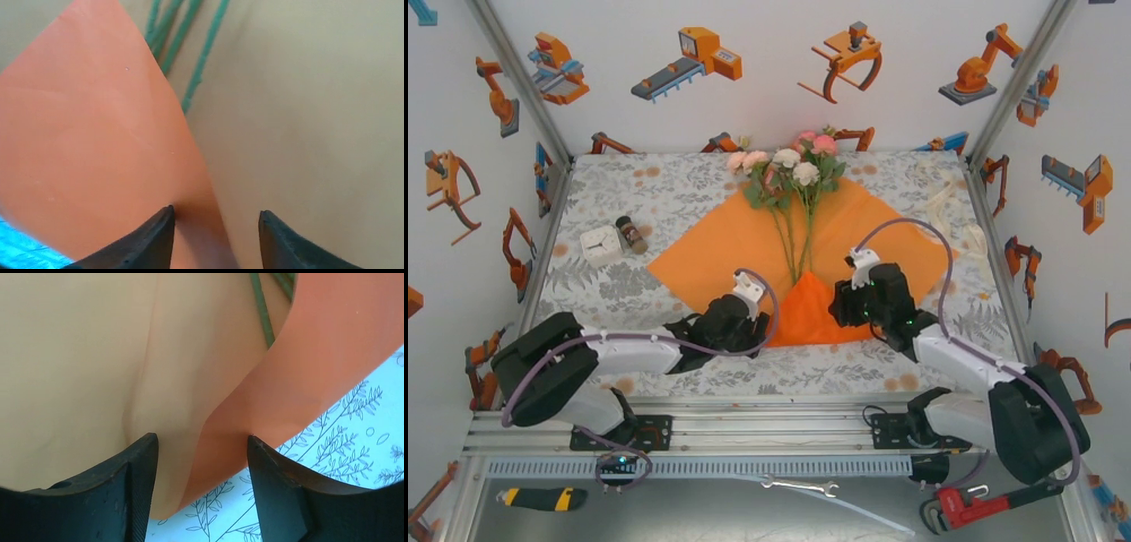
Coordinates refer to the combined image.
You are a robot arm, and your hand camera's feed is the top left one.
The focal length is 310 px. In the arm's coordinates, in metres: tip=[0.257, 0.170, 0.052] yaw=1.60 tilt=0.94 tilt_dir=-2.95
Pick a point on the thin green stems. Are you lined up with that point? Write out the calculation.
Thin green stems: pixel (202, 55)
Where the gripper would land, going straight down: (231, 212)
Gap right in the picture ~ -0.019 m
Gap up in the picture ~ 0.100 m
Picture right, in the arm's axes = (cos(yaw), sin(yaw)) = (cos(1.60), sin(1.60)) = (-0.029, 1.000)
Picture up, in the arm's axes = (-sin(yaw), cos(yaw)) = (-1.000, -0.029)
Move = gap right * picture right + gap up * picture up = -0.019 * (-0.029, 1.000) + 0.100 * (-1.000, -0.029) = (-0.099, -0.022) m
Target = tip + move = (0.257, 0.170) + (-0.099, -0.022) = (0.158, 0.148) m
Length of the move = sqrt((-0.099)**2 + (-0.022)**2) = 0.101 m
Lined up (within 0.02 m)? 0.101 >= 0.02, so no
